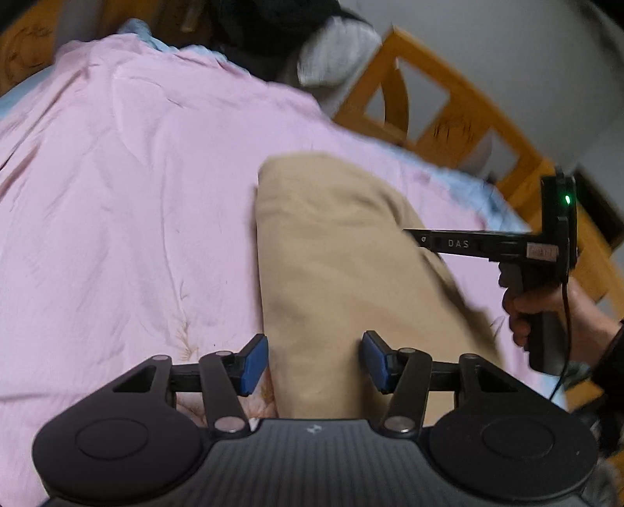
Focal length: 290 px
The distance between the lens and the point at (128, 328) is 0.14 m.
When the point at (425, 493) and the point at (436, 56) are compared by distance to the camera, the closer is the point at (425, 493).
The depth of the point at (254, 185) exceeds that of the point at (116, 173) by 0.10 m.
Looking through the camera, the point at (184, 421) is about 0.06 m away.
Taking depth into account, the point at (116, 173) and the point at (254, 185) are 0.14 m apart.
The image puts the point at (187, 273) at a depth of 0.19 m.
